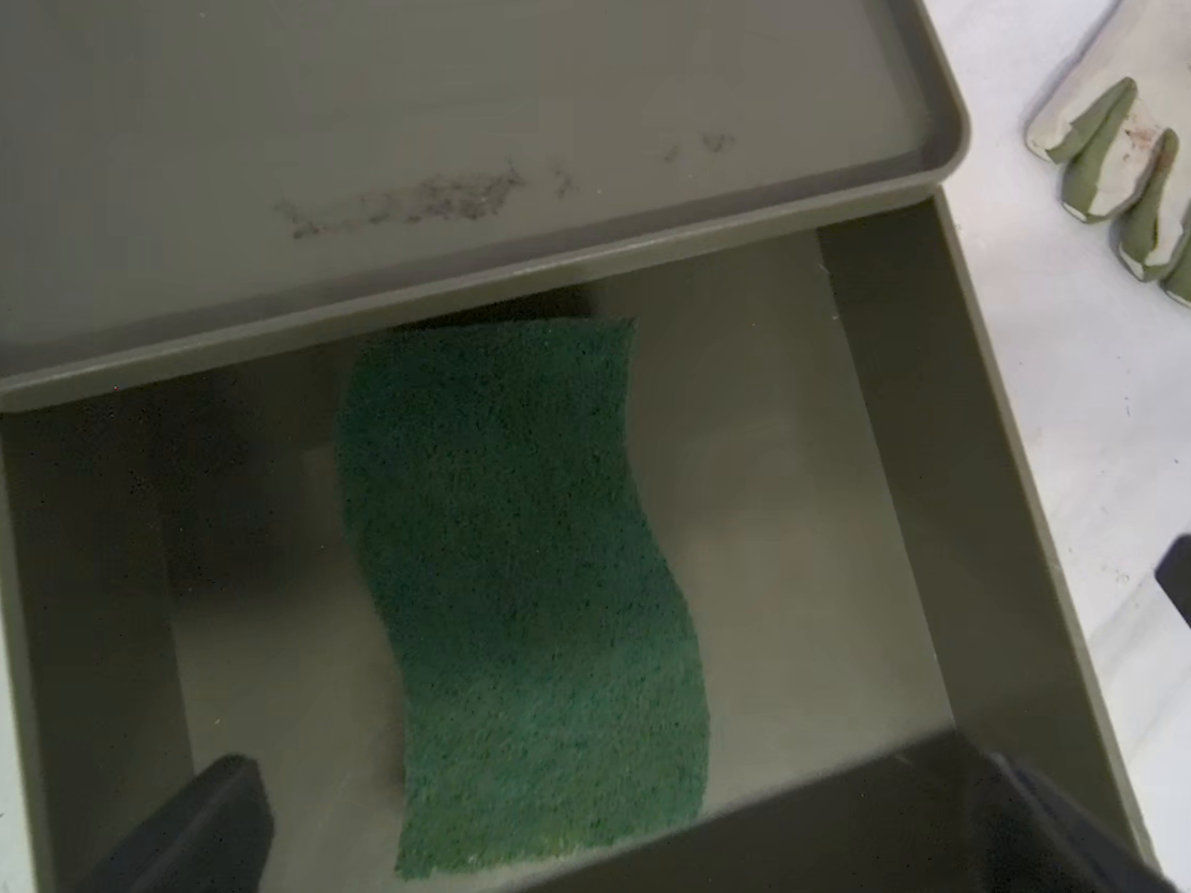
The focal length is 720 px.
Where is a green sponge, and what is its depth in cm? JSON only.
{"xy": [524, 589], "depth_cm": 16.2}
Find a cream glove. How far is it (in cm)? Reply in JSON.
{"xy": [1174, 119], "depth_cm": 43.6}
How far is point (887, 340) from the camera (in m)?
0.191
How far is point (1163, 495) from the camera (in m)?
0.386
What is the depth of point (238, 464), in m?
0.180
